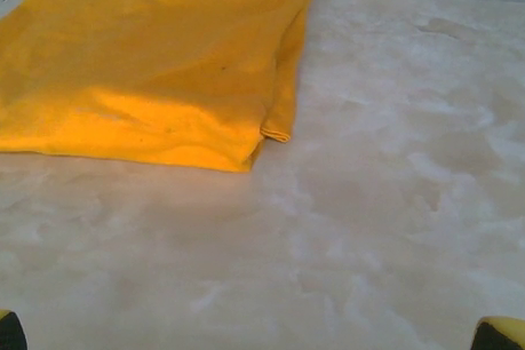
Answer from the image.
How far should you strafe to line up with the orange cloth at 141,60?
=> 2.3in to the left or so.
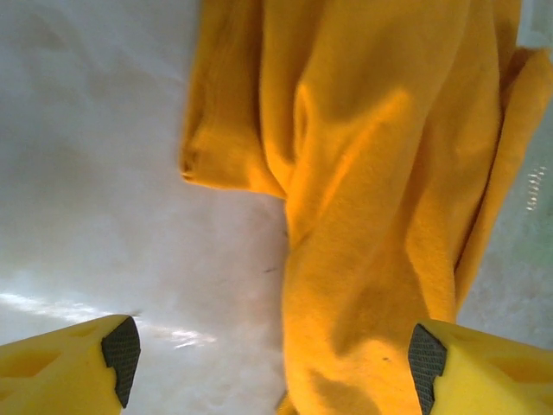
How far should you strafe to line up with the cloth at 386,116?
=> 1.7in to the right or so.
